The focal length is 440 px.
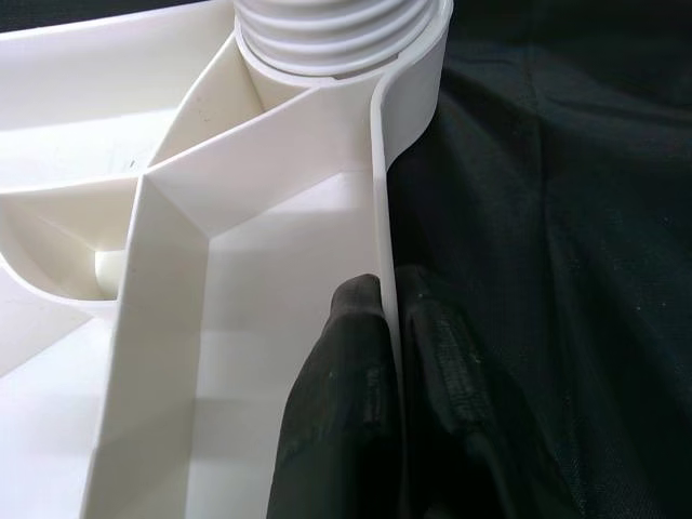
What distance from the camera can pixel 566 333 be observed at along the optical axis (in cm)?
11.1

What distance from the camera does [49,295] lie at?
0.129 metres

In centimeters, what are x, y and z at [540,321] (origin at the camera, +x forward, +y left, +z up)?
(11.4, -5.0, -1.6)

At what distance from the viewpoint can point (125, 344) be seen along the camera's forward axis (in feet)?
0.332

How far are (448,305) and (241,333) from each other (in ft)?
0.266

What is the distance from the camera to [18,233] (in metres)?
0.134

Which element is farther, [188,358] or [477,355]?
[188,358]

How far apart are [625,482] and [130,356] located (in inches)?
4.46

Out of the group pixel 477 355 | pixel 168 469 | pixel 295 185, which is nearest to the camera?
pixel 477 355

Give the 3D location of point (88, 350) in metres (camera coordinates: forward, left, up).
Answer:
(0.146, 0.088, -0.031)

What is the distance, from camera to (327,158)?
13.8 cm

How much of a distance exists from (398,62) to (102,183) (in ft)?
0.301

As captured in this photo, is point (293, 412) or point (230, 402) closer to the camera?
point (293, 412)

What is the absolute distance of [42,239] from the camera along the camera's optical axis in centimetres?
14.0

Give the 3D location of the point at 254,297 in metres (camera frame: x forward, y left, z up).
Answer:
(0.138, 0.030, -0.012)

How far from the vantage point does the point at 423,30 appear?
113mm

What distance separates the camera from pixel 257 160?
131 mm

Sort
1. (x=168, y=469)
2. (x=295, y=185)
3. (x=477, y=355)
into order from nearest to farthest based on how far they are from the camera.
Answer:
(x=477, y=355) < (x=168, y=469) < (x=295, y=185)

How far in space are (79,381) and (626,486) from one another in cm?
15.5

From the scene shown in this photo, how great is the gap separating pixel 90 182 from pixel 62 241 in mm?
32

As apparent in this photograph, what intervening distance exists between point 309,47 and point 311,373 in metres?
0.085

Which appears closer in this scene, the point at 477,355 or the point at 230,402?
the point at 477,355

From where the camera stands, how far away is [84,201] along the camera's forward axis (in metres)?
0.136
